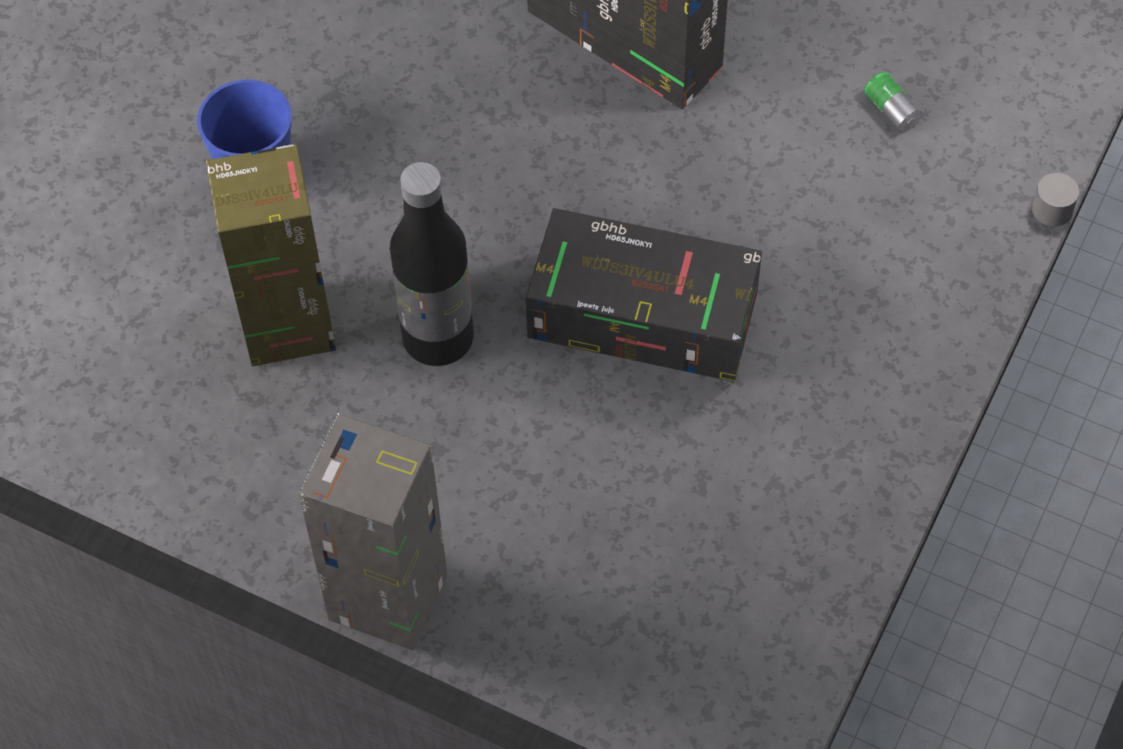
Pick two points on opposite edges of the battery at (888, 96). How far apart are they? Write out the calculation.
Real size ≈ 5.5 cm
Opposite edges: (872, 78), (913, 124)
Size in pixels = √((913 − 872)² + (124 − 78)²) = 62 px
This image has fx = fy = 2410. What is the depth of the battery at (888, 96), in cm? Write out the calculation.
Depth = focal length × real size / size in pixels = 2410 × 5.5 / 62 = 213.8 cm
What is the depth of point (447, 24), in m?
2.171
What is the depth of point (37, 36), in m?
2.170
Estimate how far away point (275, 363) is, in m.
1.999
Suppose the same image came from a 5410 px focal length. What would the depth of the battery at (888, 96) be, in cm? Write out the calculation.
Depth = focal length × real size / size in pixels = 5410 × 5.5 / 62 = 479.9 cm
